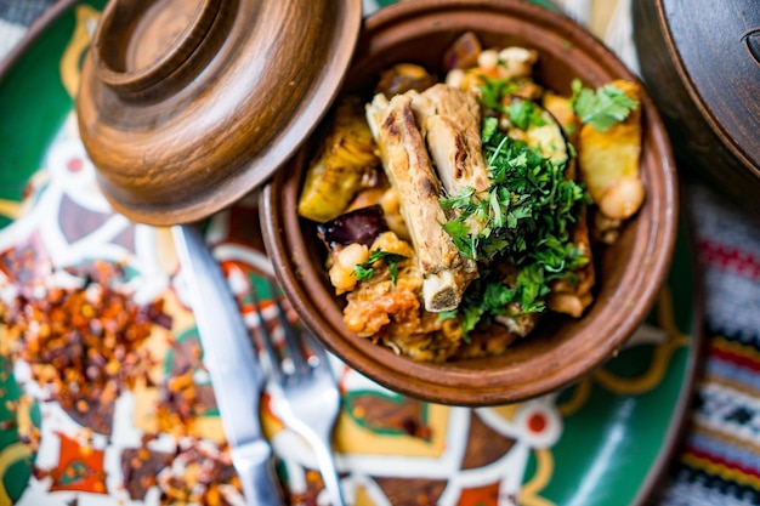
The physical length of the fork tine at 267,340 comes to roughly 48 mm.
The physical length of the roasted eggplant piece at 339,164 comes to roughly 55 mm.
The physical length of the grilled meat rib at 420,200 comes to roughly 88 mm.
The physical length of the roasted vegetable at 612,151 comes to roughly 59 mm.
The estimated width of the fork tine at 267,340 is 4 mm.
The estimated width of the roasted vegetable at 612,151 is 27 mm.
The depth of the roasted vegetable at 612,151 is 475 mm.
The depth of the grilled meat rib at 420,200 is 428 mm.
